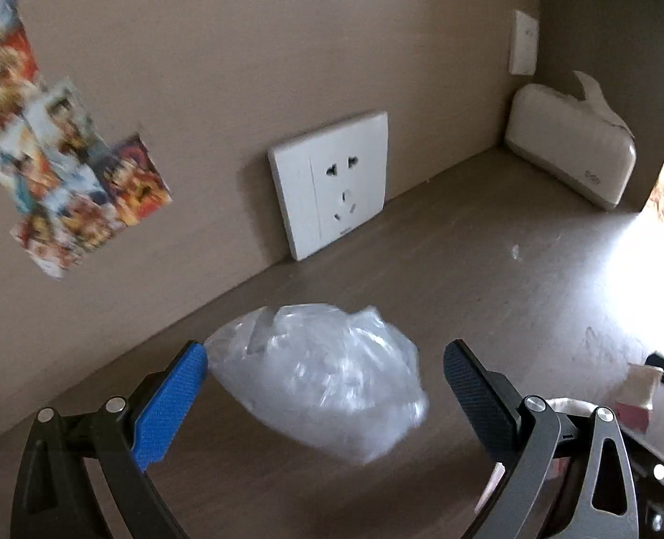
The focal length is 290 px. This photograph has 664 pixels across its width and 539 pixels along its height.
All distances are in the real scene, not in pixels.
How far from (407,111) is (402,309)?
0.456 feet

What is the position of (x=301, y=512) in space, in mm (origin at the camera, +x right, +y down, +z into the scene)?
(-13, 116, 102)

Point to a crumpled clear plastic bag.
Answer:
(322,379)

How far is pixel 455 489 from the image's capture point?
0.335 feet

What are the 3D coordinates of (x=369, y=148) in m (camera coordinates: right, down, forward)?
(0.025, -0.078, 0.176)

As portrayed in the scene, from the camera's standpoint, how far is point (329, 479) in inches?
4.45

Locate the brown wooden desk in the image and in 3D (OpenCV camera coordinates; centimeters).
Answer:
(487,280), at (10.7, 0.8, 17.9)

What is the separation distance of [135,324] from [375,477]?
166mm

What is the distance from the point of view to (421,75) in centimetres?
16.7

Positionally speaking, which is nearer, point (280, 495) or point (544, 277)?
point (280, 495)

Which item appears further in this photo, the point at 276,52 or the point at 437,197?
the point at 437,197

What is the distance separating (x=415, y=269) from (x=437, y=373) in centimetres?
7.3

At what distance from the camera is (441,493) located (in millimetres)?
102

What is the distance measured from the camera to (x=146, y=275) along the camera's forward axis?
0.464 ft

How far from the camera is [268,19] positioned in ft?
0.31

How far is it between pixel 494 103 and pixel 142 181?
329 millimetres

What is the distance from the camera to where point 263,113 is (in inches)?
5.02

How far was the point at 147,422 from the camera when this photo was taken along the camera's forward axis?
0.06 m

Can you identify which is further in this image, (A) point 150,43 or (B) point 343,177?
(B) point 343,177
